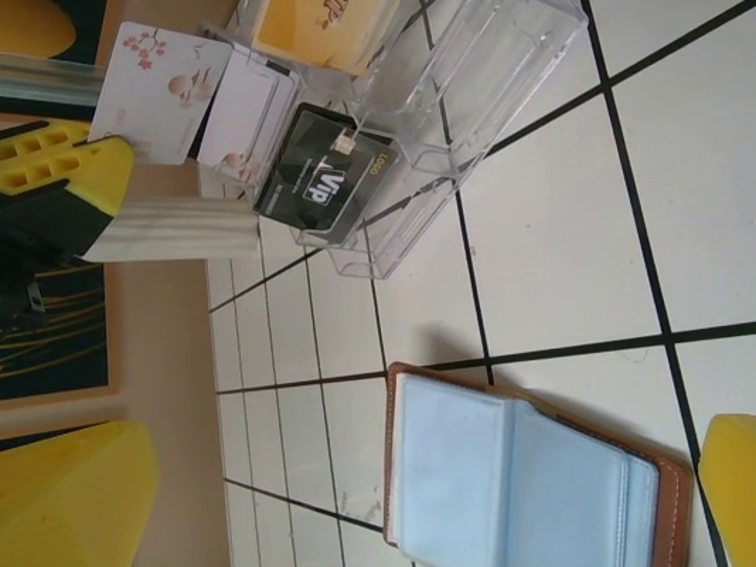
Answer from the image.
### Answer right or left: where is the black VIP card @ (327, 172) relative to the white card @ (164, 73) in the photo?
right

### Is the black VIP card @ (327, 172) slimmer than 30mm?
no

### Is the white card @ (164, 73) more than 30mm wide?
yes

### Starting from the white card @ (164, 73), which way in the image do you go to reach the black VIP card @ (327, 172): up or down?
down

